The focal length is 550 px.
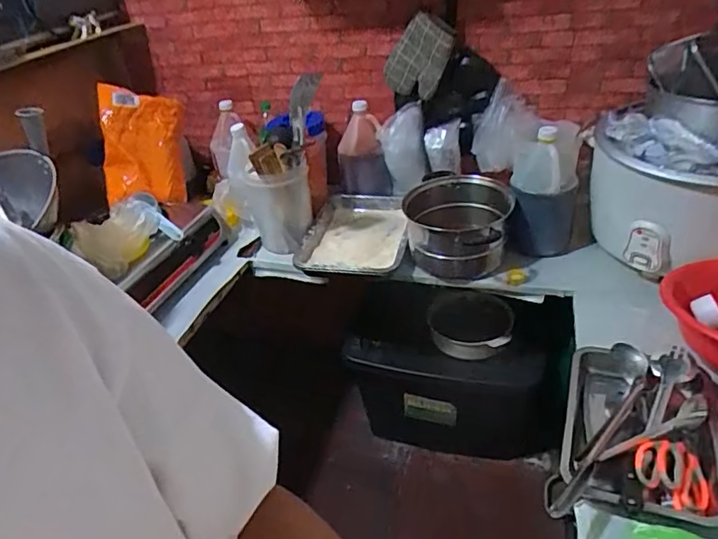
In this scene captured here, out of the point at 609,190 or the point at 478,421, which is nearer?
the point at 609,190

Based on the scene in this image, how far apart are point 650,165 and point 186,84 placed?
51.42 inches

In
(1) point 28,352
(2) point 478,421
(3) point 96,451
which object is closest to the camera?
(1) point 28,352

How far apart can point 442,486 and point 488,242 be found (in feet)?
2.530

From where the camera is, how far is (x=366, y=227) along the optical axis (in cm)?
146.8

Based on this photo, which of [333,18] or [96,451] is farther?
[333,18]

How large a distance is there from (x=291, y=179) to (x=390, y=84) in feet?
1.347

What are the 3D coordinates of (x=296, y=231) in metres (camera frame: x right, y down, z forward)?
(-0.158, -0.095, 1.376)

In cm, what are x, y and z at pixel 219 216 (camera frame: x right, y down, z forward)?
(-36.4, -13.8, 143.2)

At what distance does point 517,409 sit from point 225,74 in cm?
126.7

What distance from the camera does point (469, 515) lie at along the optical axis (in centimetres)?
139.8

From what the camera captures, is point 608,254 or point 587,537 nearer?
point 587,537

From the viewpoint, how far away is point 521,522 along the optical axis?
131.5 centimetres

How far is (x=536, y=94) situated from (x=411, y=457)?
3.562 feet

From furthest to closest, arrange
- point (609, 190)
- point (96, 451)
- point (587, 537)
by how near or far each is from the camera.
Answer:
point (609, 190) → point (587, 537) → point (96, 451)

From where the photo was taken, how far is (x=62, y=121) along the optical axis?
1.710m

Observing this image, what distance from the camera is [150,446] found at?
267mm

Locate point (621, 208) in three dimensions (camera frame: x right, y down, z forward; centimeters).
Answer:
(53.8, -12.6, 112.2)

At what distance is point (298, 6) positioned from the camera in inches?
56.23

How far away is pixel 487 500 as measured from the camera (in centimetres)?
142.2

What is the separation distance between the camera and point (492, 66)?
1414 mm

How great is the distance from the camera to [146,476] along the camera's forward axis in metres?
0.264

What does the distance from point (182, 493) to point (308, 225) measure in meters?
1.140
